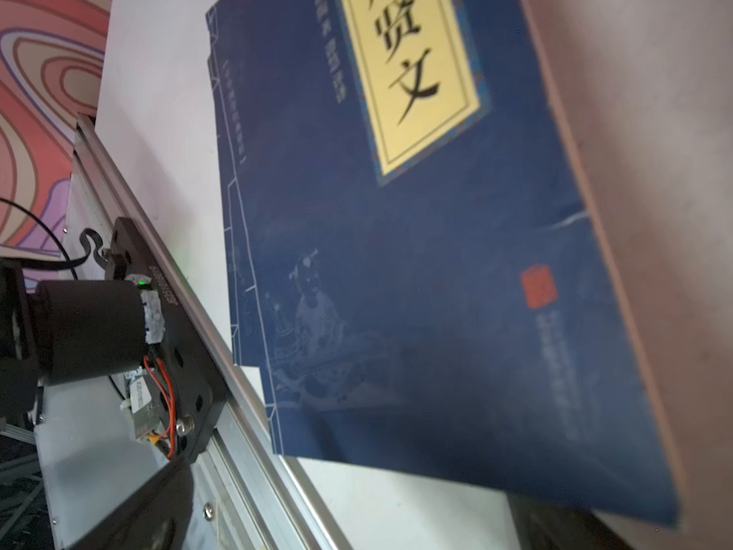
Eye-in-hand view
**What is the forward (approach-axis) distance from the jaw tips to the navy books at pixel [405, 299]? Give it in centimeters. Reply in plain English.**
Along where the gripper points, the separation between its tips and the navy books at pixel [405, 299] is 2.0 cm.

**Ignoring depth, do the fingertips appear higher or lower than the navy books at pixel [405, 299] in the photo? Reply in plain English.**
In the photo, the fingertips appear lower than the navy books at pixel [405, 299].

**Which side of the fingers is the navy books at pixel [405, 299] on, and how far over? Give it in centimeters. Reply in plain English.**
Laterally, the navy books at pixel [405, 299] lies away from the gripper tips by 1.5 cm right.

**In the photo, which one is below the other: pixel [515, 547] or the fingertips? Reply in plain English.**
In the photo, pixel [515, 547] is below the fingertips.

